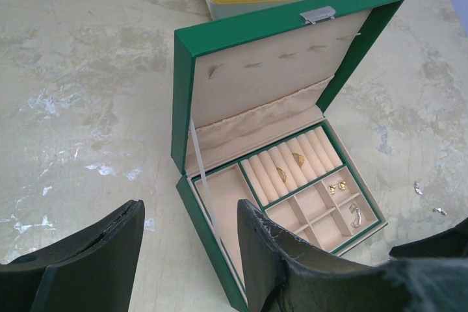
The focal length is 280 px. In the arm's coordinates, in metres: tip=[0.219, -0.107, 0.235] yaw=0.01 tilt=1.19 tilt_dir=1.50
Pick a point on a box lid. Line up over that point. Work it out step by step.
Box lid: pixel (266, 62)
Going straight down, the gripper lands at: (160, 237)
Gap right in the image ≈ 0.076 m
Gap up in the image ≈ 0.146 m
Image right, in the arm's axes = (cos(yaw), sin(yaw)) = (cos(0.01), sin(0.01)) = (1.000, 0.010)
Image up, in the arm's axes = (-sin(yaw), cos(yaw)) = (-0.010, 1.000)
Move = gap right × image right + gap up × image up = 0.076 × (1.000, 0.010) + 0.146 × (-0.010, 1.000) = (0.075, 0.147) m
Goal = tip + move = (0.219, -0.107) + (0.075, 0.147) = (0.294, 0.040) m
Distance to move = √(0.075² + 0.147²) = 0.165 m
Already lined up (within 0.02 m)? 0.165 ≥ 0.02, so no
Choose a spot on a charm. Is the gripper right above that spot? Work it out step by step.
Charm: pixel (298, 157)
Going straight down, the gripper lands at: (160, 237)
Gap right in the image ≈ 0.172 m
Gap up in the image ≈ 0.101 m
Image right, in the arm's axes = (cos(yaw), sin(yaw)) = (cos(0.01), sin(0.01)) = (1.000, 0.010)
Image up, in the arm's axes = (-sin(yaw), cos(yaw)) = (-0.010, 1.000)
Move = gap right × image right + gap up × image up = 0.172 × (1.000, 0.010) + 0.101 × (-0.010, 1.000) = (0.171, 0.103) m
Goal = tip + move = (0.219, -0.107) + (0.171, 0.103) = (0.390, -0.004) m
Distance to move = √(0.171² + 0.103²) = 0.200 m
Lined up (within 0.02 m)? 0.200 ≥ 0.02, so no
